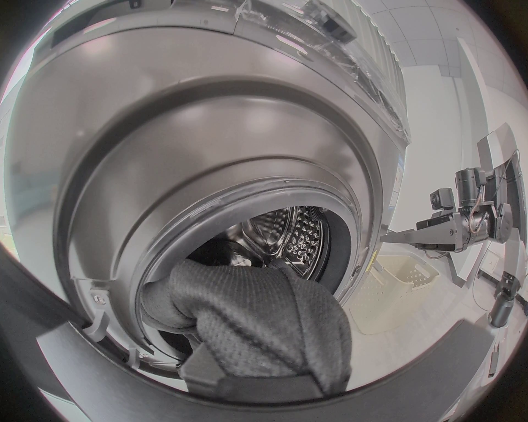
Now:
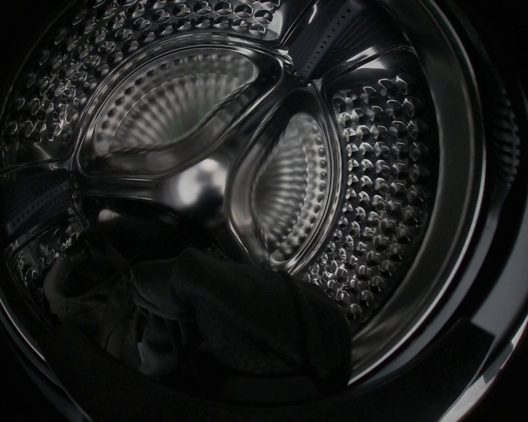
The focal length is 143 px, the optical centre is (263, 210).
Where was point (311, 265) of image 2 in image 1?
[290, 238]
